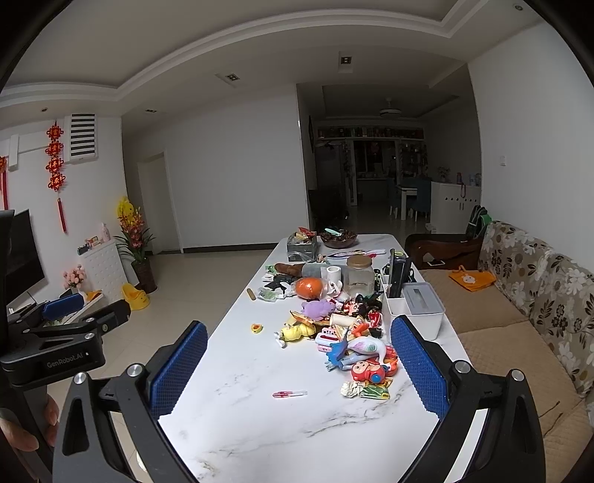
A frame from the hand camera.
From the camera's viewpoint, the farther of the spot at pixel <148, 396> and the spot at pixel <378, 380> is the spot at pixel <378, 380>.
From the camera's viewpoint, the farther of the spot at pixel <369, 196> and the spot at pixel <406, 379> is the spot at pixel <369, 196>.
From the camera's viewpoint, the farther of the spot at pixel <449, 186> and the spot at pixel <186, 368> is the spot at pixel <449, 186>.
